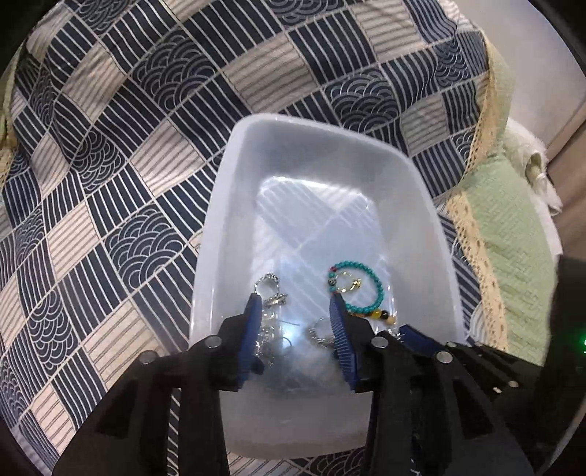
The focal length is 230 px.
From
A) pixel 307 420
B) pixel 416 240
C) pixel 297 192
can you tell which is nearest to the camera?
pixel 307 420

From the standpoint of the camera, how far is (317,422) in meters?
0.149

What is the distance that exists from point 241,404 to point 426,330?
0.179m

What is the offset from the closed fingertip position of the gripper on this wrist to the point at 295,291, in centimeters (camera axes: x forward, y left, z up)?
(7.2, -0.3, -0.8)

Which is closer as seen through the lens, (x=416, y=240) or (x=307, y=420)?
(x=307, y=420)

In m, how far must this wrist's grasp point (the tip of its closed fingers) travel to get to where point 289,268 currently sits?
0.082

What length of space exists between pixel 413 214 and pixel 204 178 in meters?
0.237

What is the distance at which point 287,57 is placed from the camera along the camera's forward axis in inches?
6.52

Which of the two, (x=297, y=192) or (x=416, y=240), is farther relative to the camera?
(x=297, y=192)

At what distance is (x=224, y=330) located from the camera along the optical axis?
8.7 cm

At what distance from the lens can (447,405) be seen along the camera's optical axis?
0.043 metres

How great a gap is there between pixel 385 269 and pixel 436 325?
89 millimetres

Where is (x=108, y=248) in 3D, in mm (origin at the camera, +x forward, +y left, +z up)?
(171, 183, -4)

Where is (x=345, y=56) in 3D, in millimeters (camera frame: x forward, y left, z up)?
(168, -54, 193)

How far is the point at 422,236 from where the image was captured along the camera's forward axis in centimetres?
20.7

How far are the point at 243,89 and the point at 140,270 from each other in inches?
7.95

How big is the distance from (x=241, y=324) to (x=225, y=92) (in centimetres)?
21.6

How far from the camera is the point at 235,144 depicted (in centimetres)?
17.6

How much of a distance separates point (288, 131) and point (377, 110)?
10.5cm

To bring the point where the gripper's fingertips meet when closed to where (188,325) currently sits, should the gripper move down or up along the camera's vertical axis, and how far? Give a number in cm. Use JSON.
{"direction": "down", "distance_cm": 3.2}

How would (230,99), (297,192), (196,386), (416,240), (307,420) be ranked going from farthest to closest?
(297,192) > (416,240) > (230,99) > (307,420) > (196,386)

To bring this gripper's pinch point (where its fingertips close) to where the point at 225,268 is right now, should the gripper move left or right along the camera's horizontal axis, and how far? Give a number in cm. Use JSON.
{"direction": "left", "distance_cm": 4.2}

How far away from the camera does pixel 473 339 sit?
188mm

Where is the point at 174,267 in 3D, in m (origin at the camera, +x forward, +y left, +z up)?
(0.183, 0.106, -0.021)

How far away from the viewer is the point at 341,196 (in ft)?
0.892

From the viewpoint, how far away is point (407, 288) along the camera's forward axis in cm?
21.4

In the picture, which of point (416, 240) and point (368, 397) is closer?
point (368, 397)
